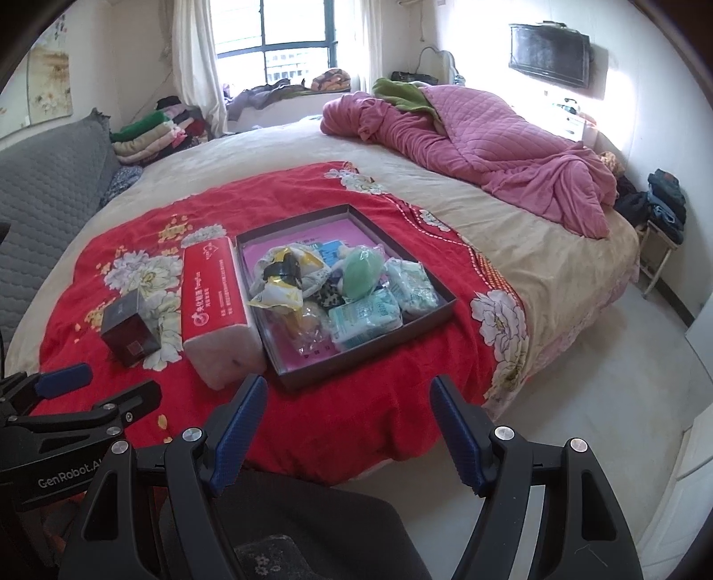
**distance from camera to the point at (337, 510)?
(A) 5.2 inches
(B) 3.3 inches
(C) 8.2 inches**
C

**Check if the point at (349, 333) is closer to camera than the point at (333, 536).
(A) Yes
(B) No**
B

**What's the depth to the point at (531, 155)?
(A) 11.2 inches
(B) 24.1 inches**
B

**Find the depth of the point at (310, 329).
(A) 11.2 inches
(B) 5.6 inches**
A

**What's the camera's distance to the point at (281, 395)?
(A) 5.3 inches
(B) 21.3 inches
(C) 42.6 inches
(D) 10.7 inches**
D

**Calculate the distance from the point at (337, 510) to the point at (310, 329).
(A) 11.8 inches
(B) 4.7 inches
(C) 7.4 inches
(D) 18.8 inches**
C

**Let me know the depth of the point at (233, 98).
(A) 47.4 inches
(B) 81.5 inches**
B

**How long would a straight line from the point at (349, 333) to the point at (281, 395) be?
(A) 14.3 inches
(B) 7.4 inches
(C) 3.8 inches**
C

